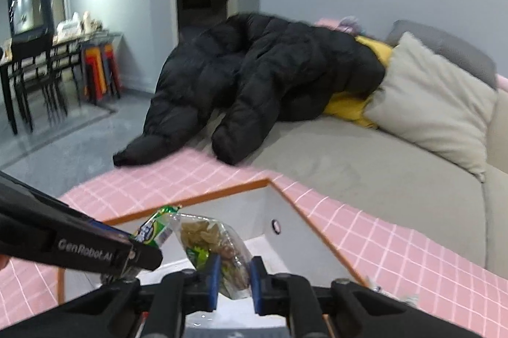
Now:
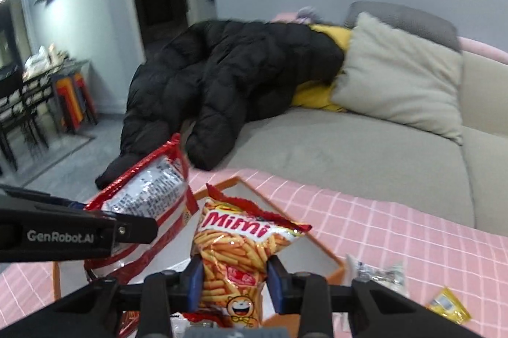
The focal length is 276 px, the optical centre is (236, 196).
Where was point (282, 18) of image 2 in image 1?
[325, 24]
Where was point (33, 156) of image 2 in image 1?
[50, 120]
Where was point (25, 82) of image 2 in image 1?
[54, 46]
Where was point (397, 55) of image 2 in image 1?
[435, 81]
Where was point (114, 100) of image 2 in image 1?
[141, 77]
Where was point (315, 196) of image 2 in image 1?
[338, 210]
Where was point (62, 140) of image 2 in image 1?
[82, 109]
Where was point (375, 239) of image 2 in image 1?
[391, 264]
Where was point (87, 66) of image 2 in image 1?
[119, 39]
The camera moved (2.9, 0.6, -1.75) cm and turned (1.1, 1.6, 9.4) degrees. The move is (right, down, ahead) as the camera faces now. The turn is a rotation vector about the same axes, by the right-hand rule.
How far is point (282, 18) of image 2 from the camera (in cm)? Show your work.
Same point in image 1: (325, 24)
Lens distortion: too large to triangulate
Depth ~ 113.0 cm
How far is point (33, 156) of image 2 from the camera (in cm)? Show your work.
Same point in image 1: (50, 120)
Lens distortion: too large to triangulate
Depth ~ 211.3 cm
